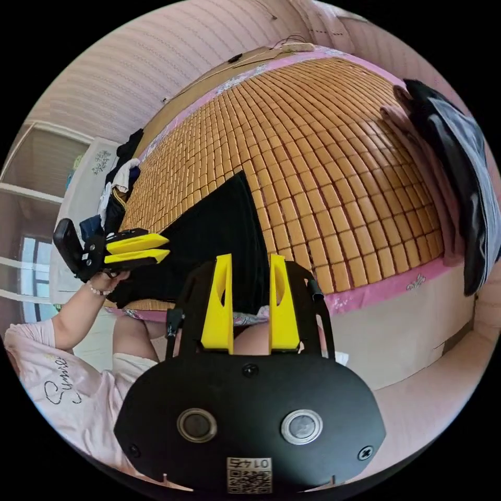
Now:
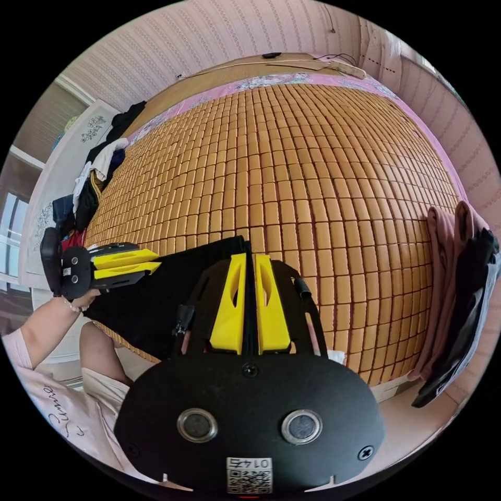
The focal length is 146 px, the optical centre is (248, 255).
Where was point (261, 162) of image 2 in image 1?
[243, 130]
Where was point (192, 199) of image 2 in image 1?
[201, 167]
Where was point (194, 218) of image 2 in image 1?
[204, 177]
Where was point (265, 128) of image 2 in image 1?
[242, 111]
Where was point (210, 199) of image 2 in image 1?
[213, 162]
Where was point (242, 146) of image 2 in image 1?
[229, 126]
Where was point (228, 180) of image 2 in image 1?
[223, 148]
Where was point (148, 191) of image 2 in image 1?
[167, 180]
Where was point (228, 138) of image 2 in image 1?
[218, 126]
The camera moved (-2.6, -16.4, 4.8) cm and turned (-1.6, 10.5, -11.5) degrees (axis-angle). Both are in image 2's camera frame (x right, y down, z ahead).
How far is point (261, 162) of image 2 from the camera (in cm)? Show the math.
Same point in image 1: (243, 130)
Lens distortion: too large to triangulate
Depth ≈ 24.7 cm
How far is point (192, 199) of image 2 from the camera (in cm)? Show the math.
Same point in image 1: (201, 167)
Lens distortion: too large to triangulate
Depth ≈ 26.9 cm
